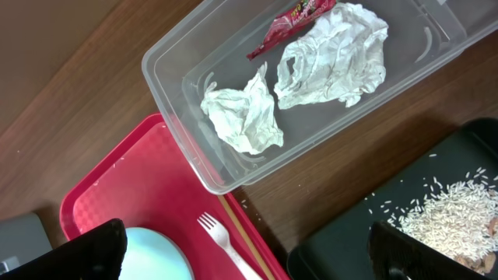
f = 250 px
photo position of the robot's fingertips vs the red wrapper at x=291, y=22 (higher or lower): Lower.
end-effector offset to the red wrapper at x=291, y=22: Right by 2 in, up by 3 in, forward by 11 in.
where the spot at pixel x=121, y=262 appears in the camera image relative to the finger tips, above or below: Below.
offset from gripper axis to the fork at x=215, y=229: Left by 2 in, down by 8 in.
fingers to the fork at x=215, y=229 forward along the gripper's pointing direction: 8 in.
